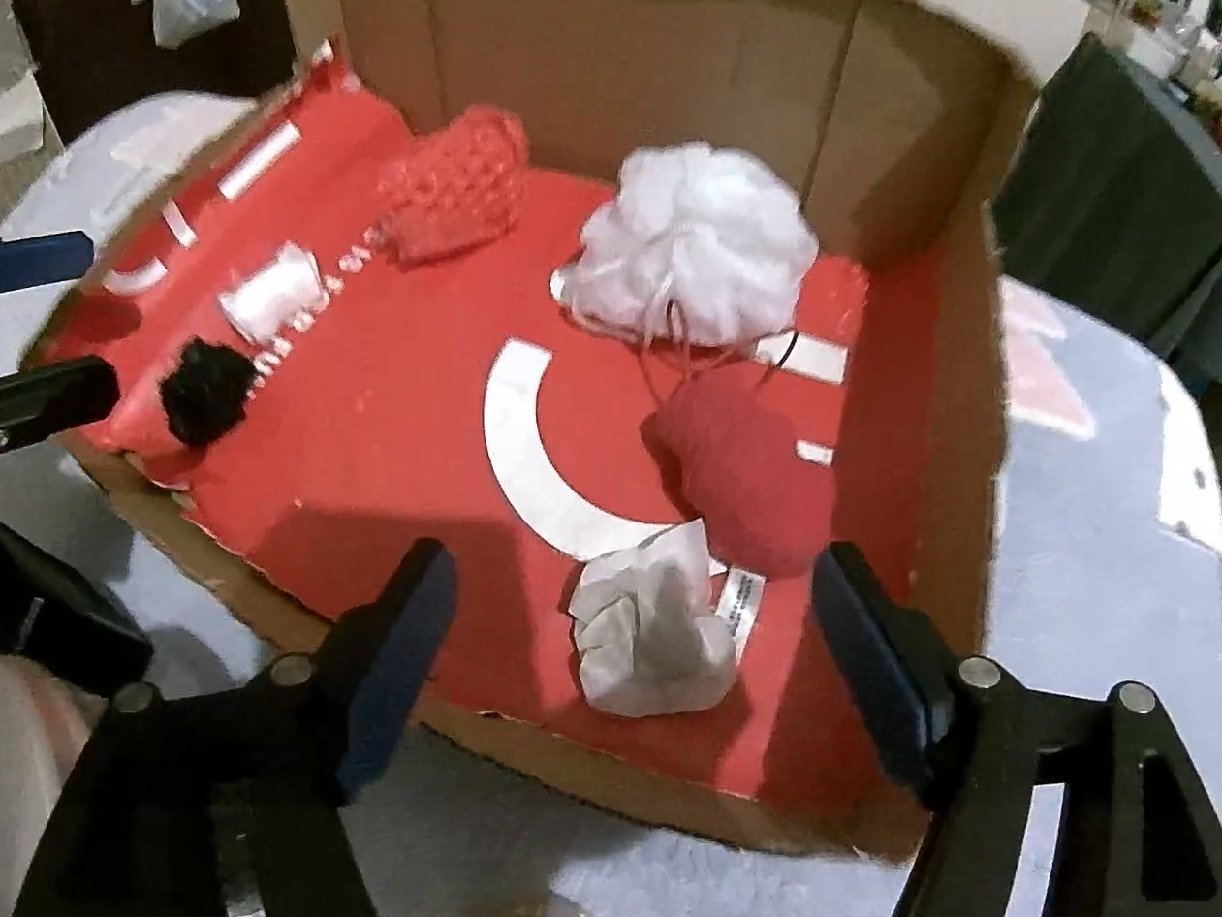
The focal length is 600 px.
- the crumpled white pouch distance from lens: 17 centimeters
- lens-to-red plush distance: 18 centimeters
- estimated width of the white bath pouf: 9 centimeters
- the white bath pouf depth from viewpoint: 21 centimeters
